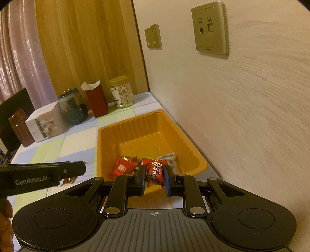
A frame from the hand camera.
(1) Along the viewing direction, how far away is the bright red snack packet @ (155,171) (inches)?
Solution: 5.3 in, roughly.
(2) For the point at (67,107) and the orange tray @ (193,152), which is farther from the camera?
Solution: It's the point at (67,107).
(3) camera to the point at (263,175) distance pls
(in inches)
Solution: Roughly 6.4 in from the viewpoint.
